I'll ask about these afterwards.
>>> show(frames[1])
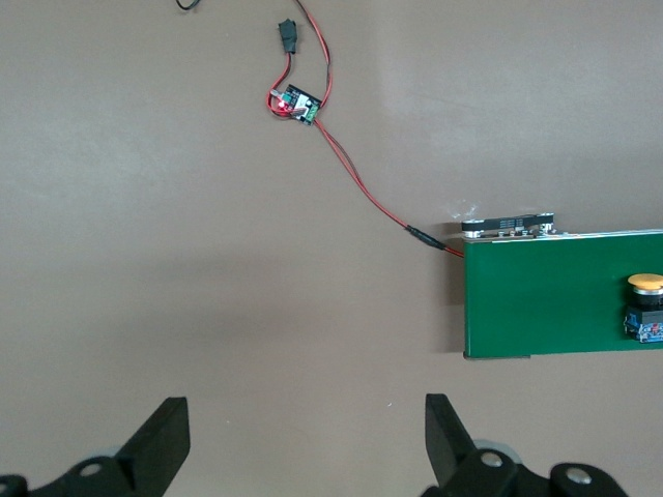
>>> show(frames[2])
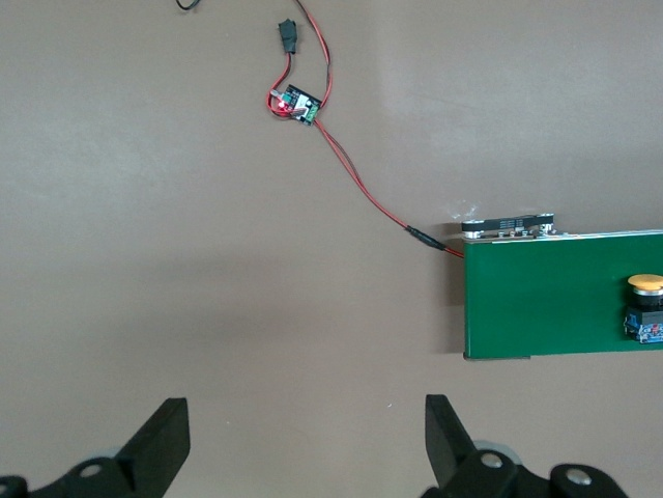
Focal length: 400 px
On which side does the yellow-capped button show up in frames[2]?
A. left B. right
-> B
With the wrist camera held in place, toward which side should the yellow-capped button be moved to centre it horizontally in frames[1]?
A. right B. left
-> B
